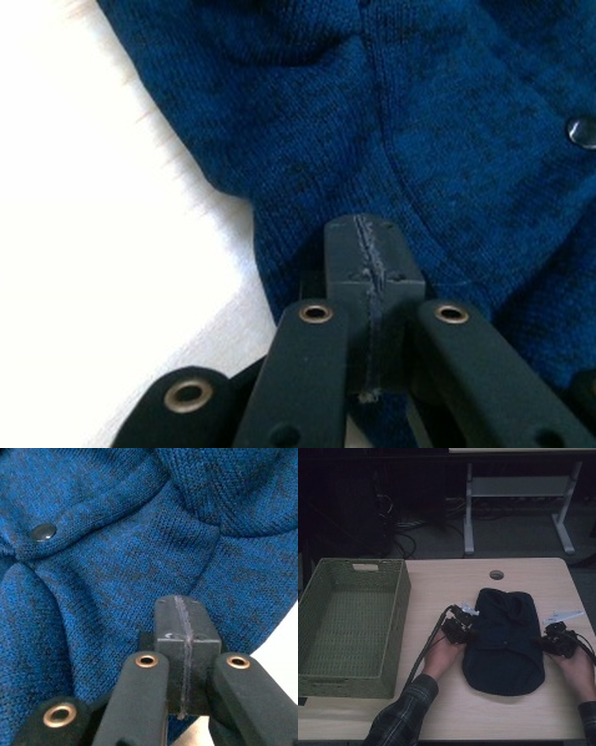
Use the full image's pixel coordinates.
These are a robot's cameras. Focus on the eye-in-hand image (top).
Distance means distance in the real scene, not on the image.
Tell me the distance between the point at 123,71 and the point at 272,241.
Approx. 9.0 cm

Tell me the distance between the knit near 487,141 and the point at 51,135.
Approx. 13.4 cm

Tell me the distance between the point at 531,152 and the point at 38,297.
Approx. 14.6 cm

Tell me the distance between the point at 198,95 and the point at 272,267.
Approx. 5.0 cm

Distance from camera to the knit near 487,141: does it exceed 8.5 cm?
Yes

